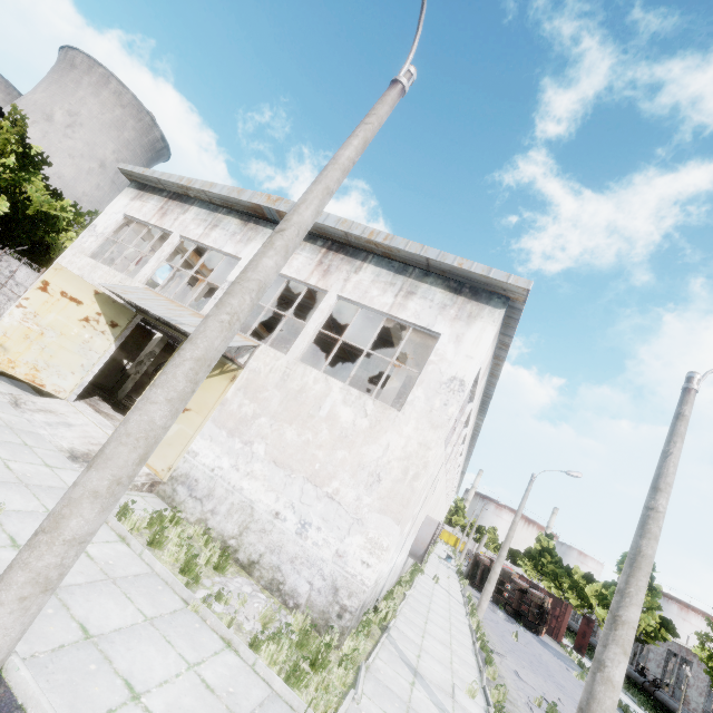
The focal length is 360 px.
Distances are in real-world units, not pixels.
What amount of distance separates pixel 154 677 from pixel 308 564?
4443 mm

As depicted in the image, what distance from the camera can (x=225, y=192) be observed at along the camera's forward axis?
14578mm

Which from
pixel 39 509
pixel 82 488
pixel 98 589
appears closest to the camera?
pixel 82 488

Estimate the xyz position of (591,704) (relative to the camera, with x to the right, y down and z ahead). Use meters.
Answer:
(3.98, 5.91, 6.05)

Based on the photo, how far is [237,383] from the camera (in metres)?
11.3

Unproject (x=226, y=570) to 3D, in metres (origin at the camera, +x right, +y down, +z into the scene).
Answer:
(-2.96, 4.90, 8.14)

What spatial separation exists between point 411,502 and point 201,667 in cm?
536

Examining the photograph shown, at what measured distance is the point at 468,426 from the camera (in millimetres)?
17484

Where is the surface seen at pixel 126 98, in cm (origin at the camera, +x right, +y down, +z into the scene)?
(-4622, -5182, 7162)

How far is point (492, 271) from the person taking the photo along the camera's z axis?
10211mm

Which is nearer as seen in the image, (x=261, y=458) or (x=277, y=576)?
(x=277, y=576)

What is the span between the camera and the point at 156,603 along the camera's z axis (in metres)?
5.91

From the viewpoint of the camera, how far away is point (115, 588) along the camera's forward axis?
568 cm

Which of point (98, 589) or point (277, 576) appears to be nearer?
point (98, 589)

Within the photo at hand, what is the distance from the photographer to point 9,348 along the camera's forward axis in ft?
38.4

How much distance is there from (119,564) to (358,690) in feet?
16.0

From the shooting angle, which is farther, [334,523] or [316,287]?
[316,287]

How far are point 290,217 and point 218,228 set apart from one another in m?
11.8

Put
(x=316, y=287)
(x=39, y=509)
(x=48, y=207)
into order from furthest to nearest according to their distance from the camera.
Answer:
(x=48, y=207)
(x=316, y=287)
(x=39, y=509)

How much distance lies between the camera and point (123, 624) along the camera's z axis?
16.7 ft

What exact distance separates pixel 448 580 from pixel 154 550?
26968mm

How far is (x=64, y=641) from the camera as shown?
4.31 metres

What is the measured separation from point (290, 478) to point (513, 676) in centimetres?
1231
